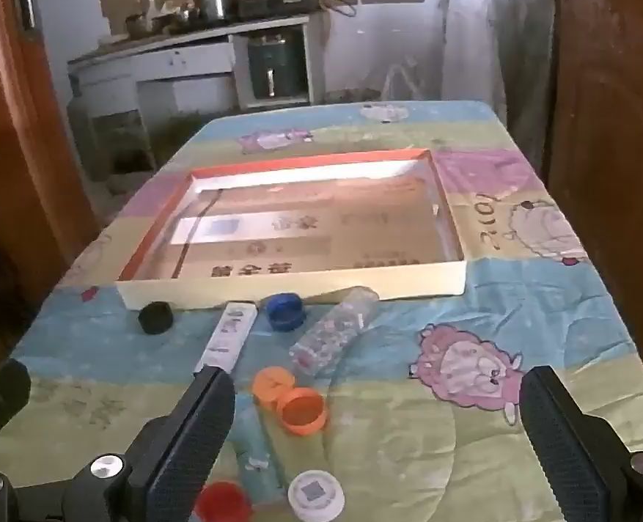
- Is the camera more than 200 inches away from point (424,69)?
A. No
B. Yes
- A
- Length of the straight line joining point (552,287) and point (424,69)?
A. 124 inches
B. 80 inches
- B
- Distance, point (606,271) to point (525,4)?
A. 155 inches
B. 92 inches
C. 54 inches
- C
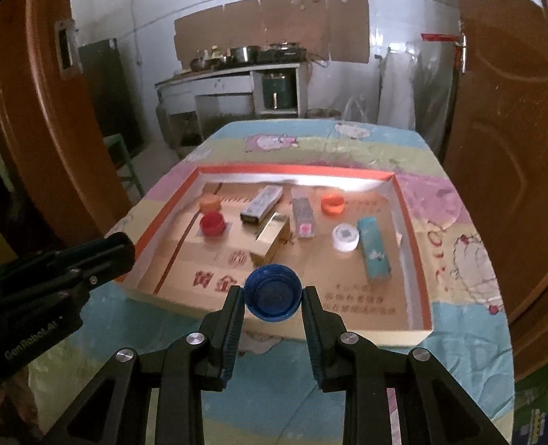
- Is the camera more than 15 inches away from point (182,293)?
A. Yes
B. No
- B
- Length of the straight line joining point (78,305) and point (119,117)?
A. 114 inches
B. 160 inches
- A
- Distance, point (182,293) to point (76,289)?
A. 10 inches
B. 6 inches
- B
